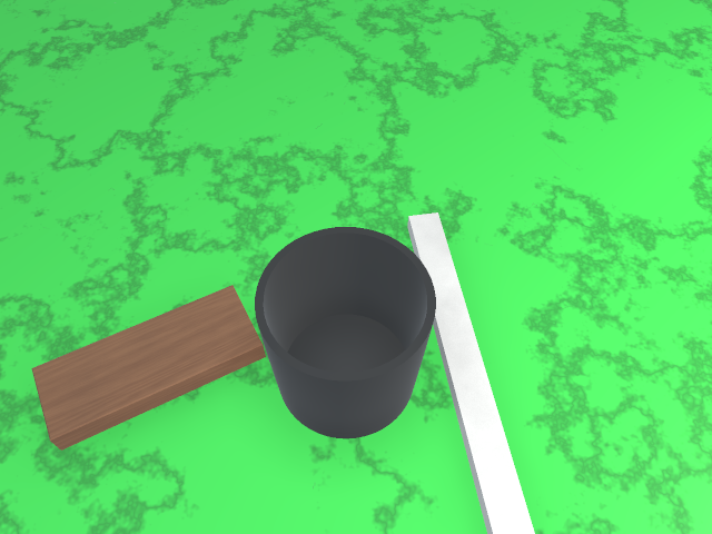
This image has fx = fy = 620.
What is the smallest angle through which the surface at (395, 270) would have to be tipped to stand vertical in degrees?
2 degrees

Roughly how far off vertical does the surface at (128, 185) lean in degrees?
90 degrees

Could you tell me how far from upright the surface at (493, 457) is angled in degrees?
90 degrees

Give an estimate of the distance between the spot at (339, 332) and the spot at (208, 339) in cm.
9.0 cm

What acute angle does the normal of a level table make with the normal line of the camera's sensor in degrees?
35 degrees

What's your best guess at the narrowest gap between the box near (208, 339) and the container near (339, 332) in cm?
0.9 cm

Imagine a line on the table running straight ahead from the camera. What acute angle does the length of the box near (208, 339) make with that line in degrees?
61 degrees

